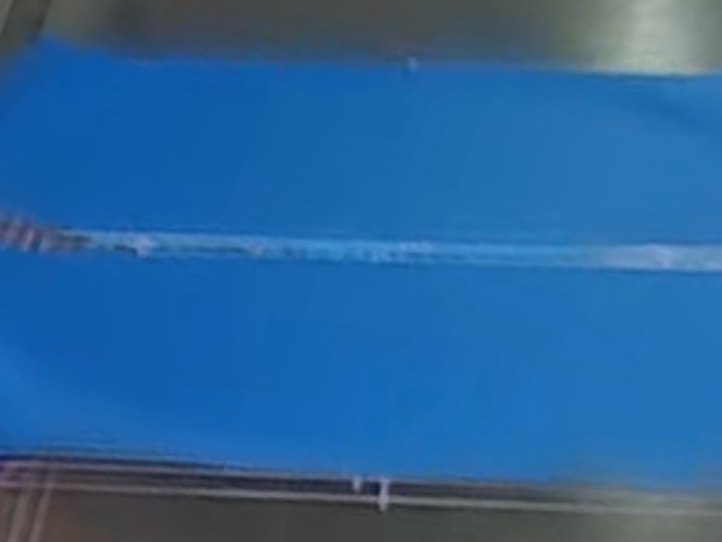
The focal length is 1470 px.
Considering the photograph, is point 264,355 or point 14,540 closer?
point 14,540

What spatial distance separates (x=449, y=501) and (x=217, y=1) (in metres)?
0.418

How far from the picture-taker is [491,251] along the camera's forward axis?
678 millimetres

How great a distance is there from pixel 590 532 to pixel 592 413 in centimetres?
11.6

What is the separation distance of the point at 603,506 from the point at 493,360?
0.404ft

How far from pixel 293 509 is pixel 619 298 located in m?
0.189

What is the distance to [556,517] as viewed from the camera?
0.572m

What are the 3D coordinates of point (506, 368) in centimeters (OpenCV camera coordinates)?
(6.7, 4.5, 68.3)

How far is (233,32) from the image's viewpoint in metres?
0.874

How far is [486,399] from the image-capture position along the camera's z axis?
68.3 cm

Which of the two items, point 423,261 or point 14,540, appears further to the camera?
point 423,261

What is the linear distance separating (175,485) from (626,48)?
352mm

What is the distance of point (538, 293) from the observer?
0.676 m

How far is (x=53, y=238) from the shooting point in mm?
682

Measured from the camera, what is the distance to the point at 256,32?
872 millimetres

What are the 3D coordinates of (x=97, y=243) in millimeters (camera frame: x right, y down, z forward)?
(-123, -13, 683)

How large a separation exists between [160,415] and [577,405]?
191mm

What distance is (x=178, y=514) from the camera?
23.02 inches

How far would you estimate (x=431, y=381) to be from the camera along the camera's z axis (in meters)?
0.683

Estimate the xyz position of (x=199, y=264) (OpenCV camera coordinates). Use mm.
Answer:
(-75, -3, 680)
